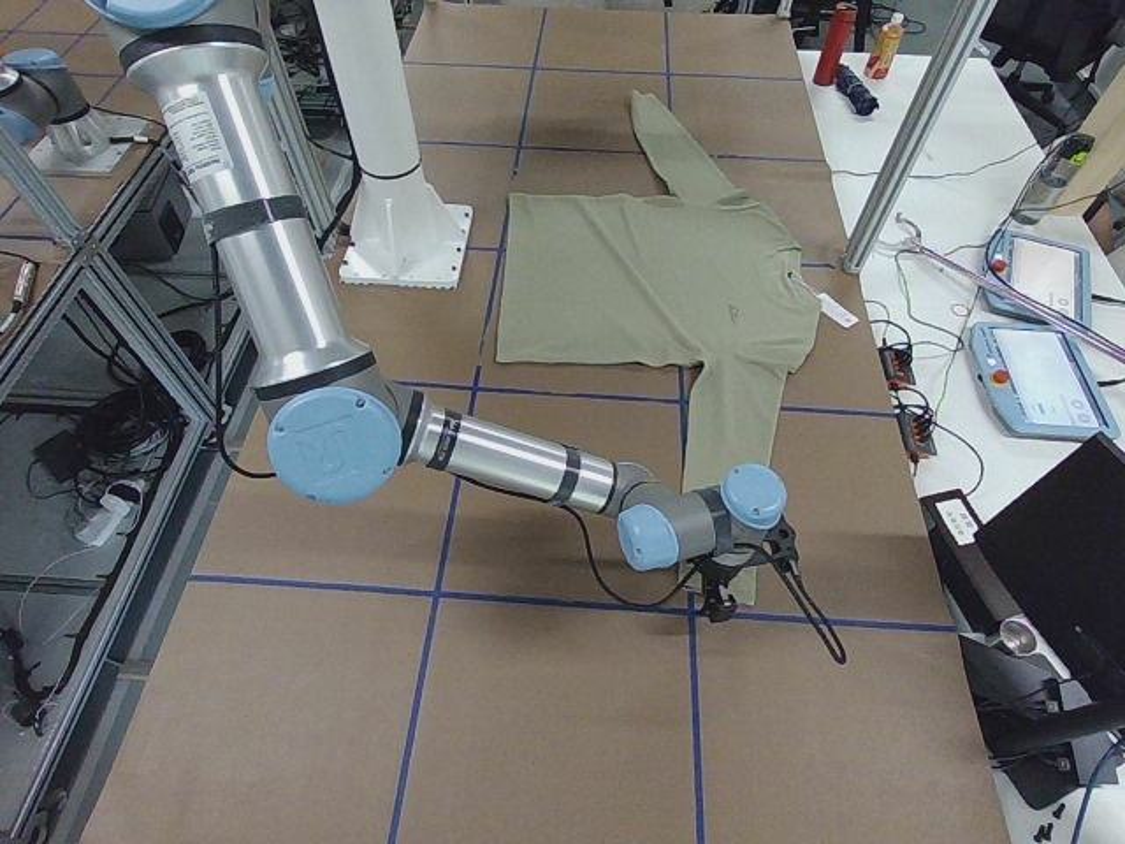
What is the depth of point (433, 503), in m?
1.115
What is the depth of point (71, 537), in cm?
184.9
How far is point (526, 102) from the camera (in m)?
1.838
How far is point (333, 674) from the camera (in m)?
0.953
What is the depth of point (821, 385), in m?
1.261
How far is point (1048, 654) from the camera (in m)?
1.060
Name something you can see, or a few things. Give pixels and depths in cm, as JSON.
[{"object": "folded dark blue umbrella", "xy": [848, 81], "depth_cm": 204.4}, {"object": "red cylindrical bottle", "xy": [837, 39], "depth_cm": 196.4}, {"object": "orange drink bottle", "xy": [886, 46], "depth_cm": 204.1}, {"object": "black monitor", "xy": [1043, 577], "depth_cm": 90.3}, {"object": "metal reaching stick", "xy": [943, 264], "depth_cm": 160.5}]
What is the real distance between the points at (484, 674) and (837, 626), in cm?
54.3
